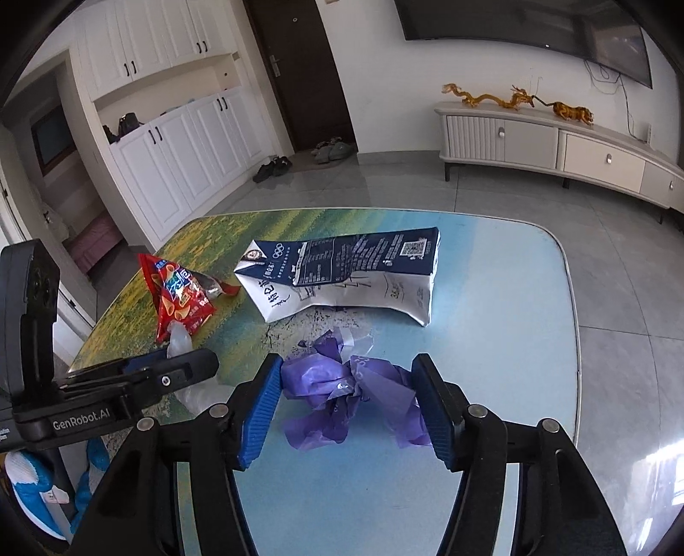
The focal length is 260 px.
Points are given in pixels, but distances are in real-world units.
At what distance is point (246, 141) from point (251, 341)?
2522 millimetres

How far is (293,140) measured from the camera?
7.779 feet

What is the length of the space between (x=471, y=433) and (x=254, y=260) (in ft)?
0.505

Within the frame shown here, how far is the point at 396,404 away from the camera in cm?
9.2

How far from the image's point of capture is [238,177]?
208.5 centimetres

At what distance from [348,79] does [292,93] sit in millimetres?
1046

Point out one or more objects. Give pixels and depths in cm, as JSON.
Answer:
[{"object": "dark door", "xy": [299, 73], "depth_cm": 175.5}, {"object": "crumpled purple plastic wrapper", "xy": [342, 394], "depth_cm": 10.6}]

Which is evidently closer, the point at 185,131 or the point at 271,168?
the point at 185,131

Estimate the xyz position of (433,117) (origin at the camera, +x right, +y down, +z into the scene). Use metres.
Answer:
(0.495, -1.011, 1.230)

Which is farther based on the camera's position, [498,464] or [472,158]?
[472,158]

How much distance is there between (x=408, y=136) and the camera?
140.4cm

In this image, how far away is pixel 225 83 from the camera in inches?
69.74

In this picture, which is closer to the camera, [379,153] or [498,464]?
[498,464]

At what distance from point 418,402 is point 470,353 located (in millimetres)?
61

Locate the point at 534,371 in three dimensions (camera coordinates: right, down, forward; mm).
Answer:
(105, 45, 117)

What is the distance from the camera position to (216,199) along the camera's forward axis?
6.294 ft

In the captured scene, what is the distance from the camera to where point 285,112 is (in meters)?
2.145

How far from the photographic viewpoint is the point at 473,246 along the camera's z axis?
0.196 metres
